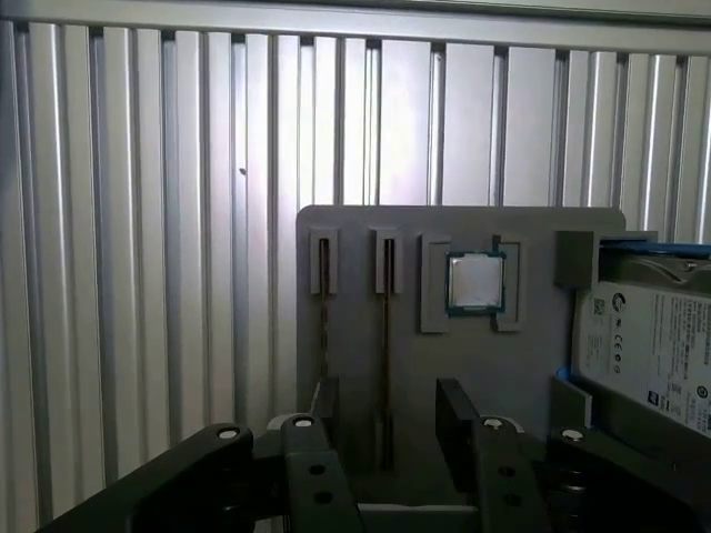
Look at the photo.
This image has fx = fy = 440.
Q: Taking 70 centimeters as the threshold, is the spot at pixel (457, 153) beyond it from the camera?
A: nope
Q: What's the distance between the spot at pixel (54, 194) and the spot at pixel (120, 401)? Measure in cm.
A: 13.0 centimeters
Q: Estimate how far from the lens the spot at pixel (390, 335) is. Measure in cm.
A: 26.7 centimeters
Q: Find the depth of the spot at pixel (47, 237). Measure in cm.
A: 25.7 centimeters
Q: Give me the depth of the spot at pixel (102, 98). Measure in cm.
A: 25.3 centimeters
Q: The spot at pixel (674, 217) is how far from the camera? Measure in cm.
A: 28.5 centimeters
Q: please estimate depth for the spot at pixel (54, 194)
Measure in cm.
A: 25.5 centimeters
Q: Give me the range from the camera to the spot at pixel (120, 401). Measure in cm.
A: 26.9 centimeters
